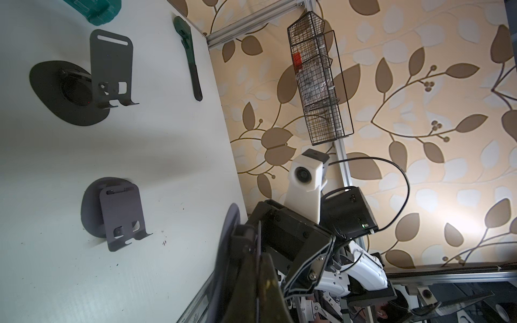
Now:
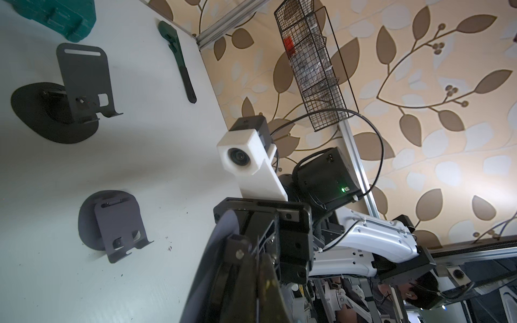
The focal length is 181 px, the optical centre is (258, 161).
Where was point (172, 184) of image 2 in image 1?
[172, 178]
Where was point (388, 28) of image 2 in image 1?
[388, 61]
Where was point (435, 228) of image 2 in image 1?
[411, 249]
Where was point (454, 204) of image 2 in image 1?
[429, 229]
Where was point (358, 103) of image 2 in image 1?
[354, 124]
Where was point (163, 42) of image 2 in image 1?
[177, 37]
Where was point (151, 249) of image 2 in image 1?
[148, 241]
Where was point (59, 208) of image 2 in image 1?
[64, 190]
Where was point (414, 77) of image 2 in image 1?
[406, 109]
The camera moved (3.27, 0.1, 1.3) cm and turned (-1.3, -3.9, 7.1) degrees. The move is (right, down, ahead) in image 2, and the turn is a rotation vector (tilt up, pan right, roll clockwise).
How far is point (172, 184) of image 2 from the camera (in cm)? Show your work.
Match in image 1: (172, 178)
Lens distortion: small
Without the rotation = (172, 178) rotated by (1.3, 3.9, -7.1) degrees = (189, 183)
Disparity in x = 189 - 172 = 17 px
Pixels from centre = 189 - 258 = -69 px
Depth = (focal length * move right - pixels from centre * move ahead) / disparity = (181 * 3.27 - (-69) * 1.3) / 17 = (591.87 - (-89.7)) / 17 = 681.57 / 17 = 40.1 cm
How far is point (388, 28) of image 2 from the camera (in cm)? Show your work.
Match in image 1: (388, 61)
Lens distortion: small, but non-square pixels can throw off triangulation
Depth by eye ≈ 57.8 cm
